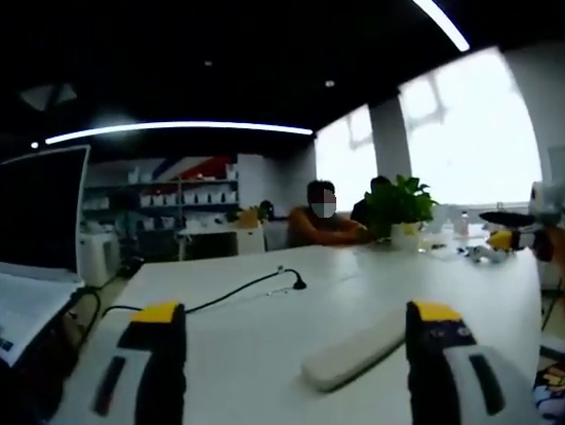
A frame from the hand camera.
Input: How far does the camera sit from the flat cutlery case seen at (x=355, y=350)? Roughly is fine.
Output: 23 cm
Input: Taking depth into account, what's the distance between the white tabletop seen at (x=373, y=276) and the flat cutlery case seen at (x=355, y=350)? Roughly is fine.
Output: 42 cm
Input: Estimate, in the real 3D scene, the distance from the spot at (x=390, y=97) to the spot at (x=379, y=108). Roughly is fine.
Output: 26 cm
Input: Pick the farther one: the white tabletop seen at (x=373, y=276) or the spot at (x=379, y=108).
Output: The spot at (x=379, y=108)
Input: does the spot at (x=424, y=341) sit further than 10 cm away from the lens
(Y/N)
Output: N
Input: What's the distance to the spot at (x=420, y=133) from the camera position? Roughly is fine.
Output: 218 cm
Input: which is nearer, the spot at (x=354, y=317) or the spot at (x=390, y=97)
Output: The spot at (x=354, y=317)
Input: The spot at (x=257, y=227) and the spot at (x=279, y=382): which of them is farther from the lens?
Output: The spot at (x=257, y=227)
